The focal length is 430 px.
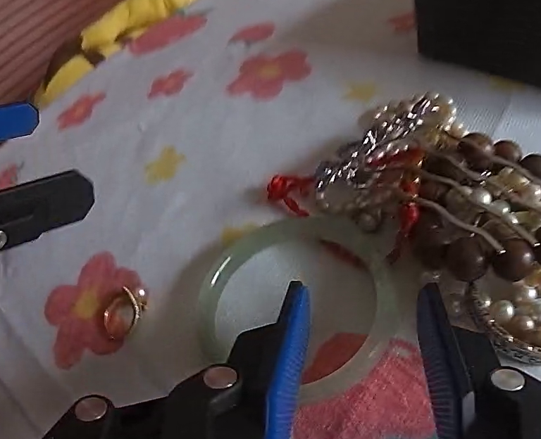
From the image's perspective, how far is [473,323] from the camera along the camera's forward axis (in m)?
0.12

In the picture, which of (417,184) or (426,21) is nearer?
(417,184)

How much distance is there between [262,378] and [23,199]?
92 millimetres

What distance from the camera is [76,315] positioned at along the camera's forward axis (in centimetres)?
17.7

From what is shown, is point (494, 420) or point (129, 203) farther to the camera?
point (129, 203)

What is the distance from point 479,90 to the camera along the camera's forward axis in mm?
197

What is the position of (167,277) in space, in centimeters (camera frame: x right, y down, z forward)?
(-4.3, 2.4, 17.6)

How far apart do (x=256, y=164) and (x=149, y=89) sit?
0.13 metres

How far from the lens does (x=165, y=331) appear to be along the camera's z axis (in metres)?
0.16

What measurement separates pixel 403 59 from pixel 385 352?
0.17m

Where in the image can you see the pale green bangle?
(386,311)

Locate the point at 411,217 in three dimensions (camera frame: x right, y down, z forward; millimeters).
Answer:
(47, 0, 140)

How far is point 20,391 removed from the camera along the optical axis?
159 millimetres

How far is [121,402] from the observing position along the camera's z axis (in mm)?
145

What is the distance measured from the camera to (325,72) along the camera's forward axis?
242 mm

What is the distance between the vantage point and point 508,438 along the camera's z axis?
60 millimetres

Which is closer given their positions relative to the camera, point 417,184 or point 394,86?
point 417,184

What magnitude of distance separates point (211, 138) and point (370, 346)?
0.14 metres
